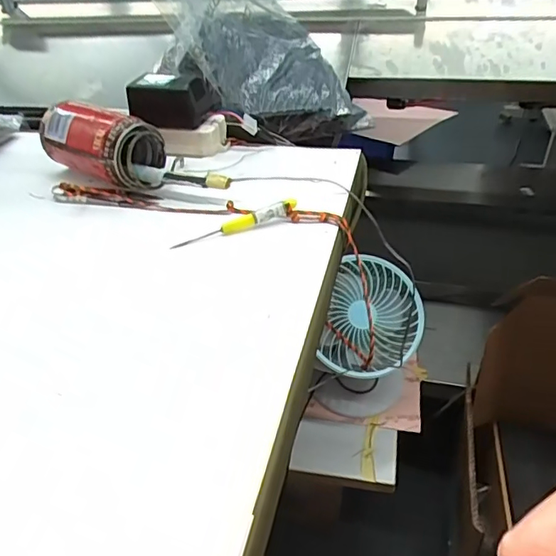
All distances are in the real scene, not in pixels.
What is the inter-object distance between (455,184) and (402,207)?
203 mm

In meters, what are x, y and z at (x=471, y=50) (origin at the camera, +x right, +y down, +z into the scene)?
(0.284, -0.334, 0.752)

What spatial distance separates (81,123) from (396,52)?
1.579 ft

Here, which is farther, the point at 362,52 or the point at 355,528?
the point at 355,528

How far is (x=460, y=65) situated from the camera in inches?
29.42

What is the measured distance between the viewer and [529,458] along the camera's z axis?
83.5 centimetres

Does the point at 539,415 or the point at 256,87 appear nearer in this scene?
the point at 256,87

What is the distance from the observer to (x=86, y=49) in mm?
797

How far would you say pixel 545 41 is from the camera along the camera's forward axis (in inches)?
29.24

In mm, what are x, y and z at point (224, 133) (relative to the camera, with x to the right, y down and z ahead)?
(-58, -157, 556)

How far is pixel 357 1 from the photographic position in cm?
77.4

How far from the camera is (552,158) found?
1.958 metres

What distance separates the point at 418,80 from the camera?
734 mm

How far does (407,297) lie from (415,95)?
302 millimetres

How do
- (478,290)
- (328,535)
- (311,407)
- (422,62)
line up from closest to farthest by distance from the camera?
(422,62) → (311,407) → (328,535) → (478,290)

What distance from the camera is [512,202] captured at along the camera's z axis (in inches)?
56.01

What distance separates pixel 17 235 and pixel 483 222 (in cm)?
121.7

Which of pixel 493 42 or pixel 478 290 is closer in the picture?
pixel 493 42

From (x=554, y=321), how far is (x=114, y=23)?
2.532 ft

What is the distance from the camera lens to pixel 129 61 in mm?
797

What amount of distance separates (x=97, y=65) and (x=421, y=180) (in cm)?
96.1

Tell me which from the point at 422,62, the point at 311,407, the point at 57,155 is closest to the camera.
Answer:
the point at 57,155

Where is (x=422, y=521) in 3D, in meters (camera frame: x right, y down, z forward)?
(0.278, 0.467, 0.985)
